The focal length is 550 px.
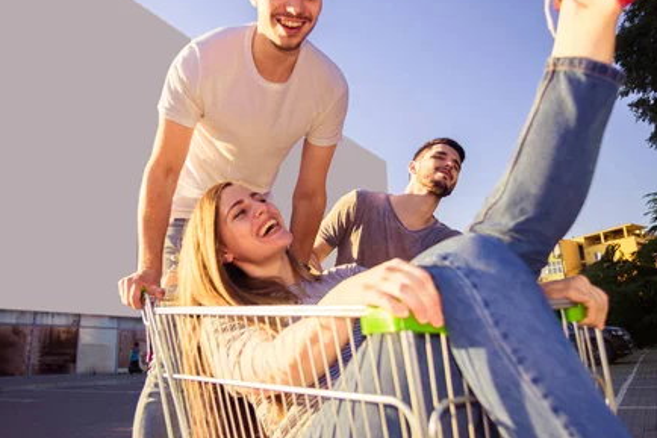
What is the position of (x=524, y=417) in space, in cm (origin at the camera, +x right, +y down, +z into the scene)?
(34, 34, 95)

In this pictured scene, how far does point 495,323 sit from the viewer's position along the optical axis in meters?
0.99

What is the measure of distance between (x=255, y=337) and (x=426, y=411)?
487mm

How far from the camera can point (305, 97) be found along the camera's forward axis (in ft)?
9.18

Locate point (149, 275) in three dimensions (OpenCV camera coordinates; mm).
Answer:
(-683, 214, 2087)

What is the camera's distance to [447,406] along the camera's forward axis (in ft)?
3.42

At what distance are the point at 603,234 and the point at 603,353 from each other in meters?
72.0

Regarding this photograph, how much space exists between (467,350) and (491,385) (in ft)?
0.24

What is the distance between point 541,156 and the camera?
3.46 feet

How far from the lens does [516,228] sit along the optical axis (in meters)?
1.10

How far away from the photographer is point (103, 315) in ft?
68.7

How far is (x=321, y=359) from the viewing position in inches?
46.6

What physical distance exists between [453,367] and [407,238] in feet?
6.76

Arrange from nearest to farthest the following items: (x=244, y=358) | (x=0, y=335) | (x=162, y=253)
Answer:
(x=244, y=358)
(x=162, y=253)
(x=0, y=335)

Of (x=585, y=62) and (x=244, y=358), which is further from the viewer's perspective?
(x=244, y=358)

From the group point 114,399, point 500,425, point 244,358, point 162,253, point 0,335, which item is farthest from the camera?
point 0,335

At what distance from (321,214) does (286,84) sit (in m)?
0.72

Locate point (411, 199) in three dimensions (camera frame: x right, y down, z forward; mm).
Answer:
(493, -117, 3273)

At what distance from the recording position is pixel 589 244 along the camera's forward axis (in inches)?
2592

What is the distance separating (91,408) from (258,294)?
28.3 feet

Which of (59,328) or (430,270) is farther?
(59,328)

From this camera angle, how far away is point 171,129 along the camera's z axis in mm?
2541

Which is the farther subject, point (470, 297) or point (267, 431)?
point (267, 431)
